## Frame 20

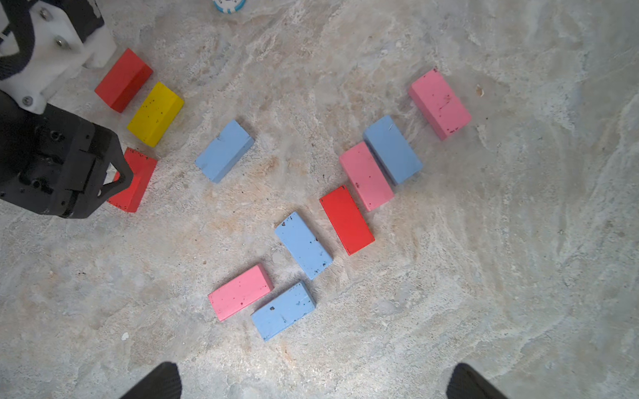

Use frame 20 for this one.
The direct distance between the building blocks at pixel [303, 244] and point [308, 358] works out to eleven centimetres.
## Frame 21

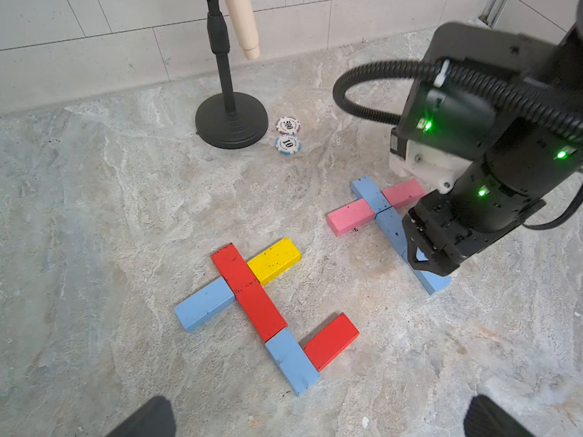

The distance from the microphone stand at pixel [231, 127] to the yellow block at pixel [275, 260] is twenty-three centimetres.
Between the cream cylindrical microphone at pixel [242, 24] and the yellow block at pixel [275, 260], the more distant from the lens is the cream cylindrical microphone.
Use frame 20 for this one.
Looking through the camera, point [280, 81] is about thirty-one centimetres away.
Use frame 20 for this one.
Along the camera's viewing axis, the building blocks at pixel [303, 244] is twenty-eight centimetres out.
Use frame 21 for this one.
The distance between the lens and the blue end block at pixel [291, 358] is thirty-two centimetres.
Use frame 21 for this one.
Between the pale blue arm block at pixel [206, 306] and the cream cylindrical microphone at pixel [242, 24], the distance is thirty-five centimetres.
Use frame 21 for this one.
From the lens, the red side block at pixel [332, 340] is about thirty-three centimetres away.
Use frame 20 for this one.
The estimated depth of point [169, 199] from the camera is thirty-one centimetres.
